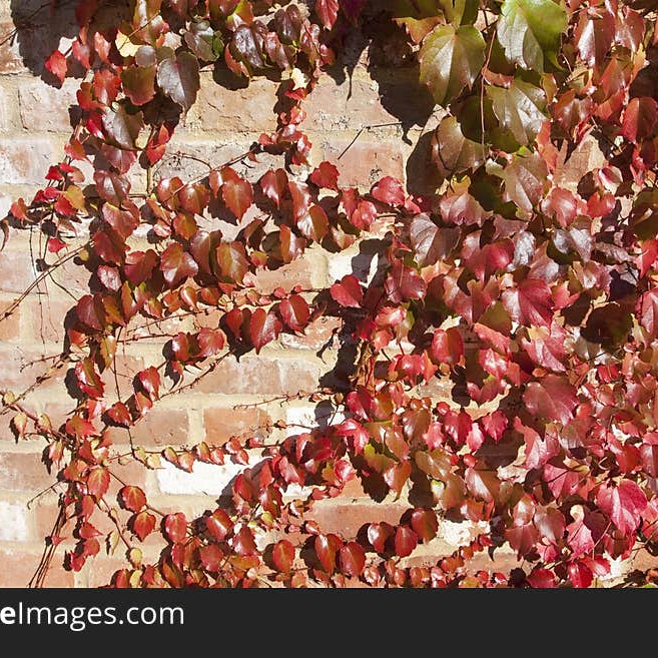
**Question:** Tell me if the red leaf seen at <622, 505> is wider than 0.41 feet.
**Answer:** No.

